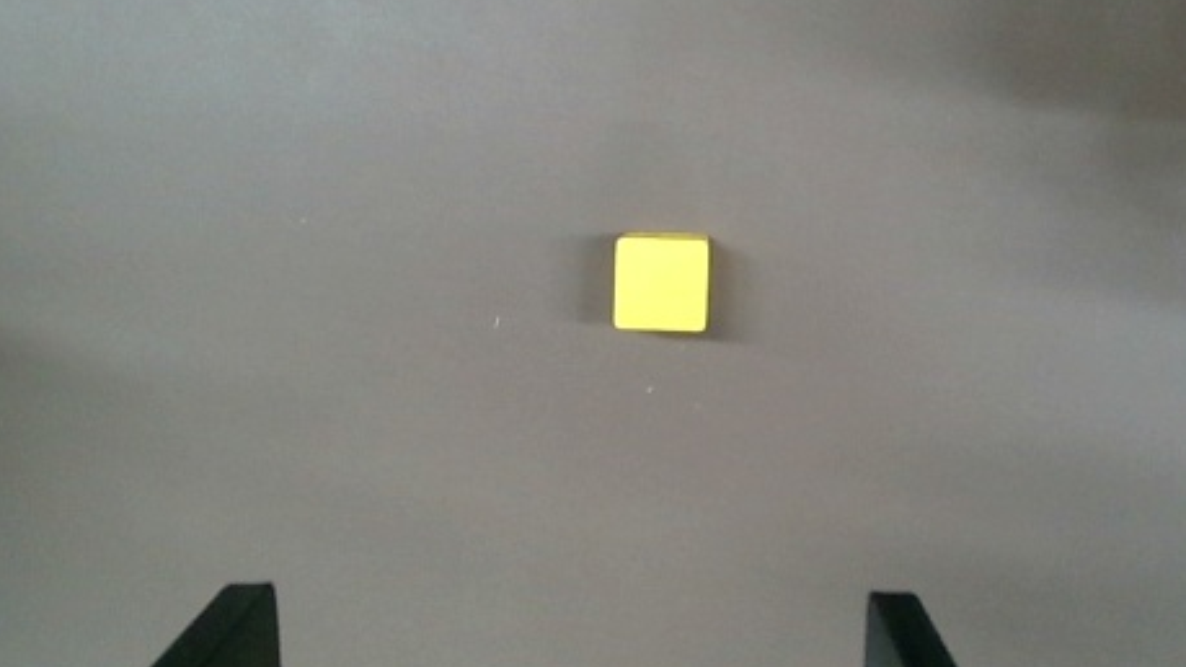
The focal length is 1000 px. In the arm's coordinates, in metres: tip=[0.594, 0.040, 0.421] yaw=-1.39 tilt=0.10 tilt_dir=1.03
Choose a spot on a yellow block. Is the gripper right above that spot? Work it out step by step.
Yellow block: at (660, 272)
Where the gripper would land: (673, 327)
Offset right in the image ≈ -0.007 m
Offset up in the image ≈ 0.030 m
Image right, in the arm's axes = (cos(yaw), sin(yaw)) = (cos(-1.39), sin(-1.39)) = (0.180, -0.984)
Image up, in the arm's axes = (-sin(yaw), cos(yaw)) = (0.984, 0.180)
Move = offset right * image right + offset up * image up = -0.007 * (0.180, -0.984) + 0.030 * (0.984, 0.180) = (0.028, 0.012) m
Target = tip + move = (0.594, 0.040) + (0.028, 0.012) = (0.622, 0.052) m
Length of the move = sqrt(0.028^2 + 0.012^2) = 0.030 m
Lined up (within 0.02 m)? 0.030 >= 0.02, so no
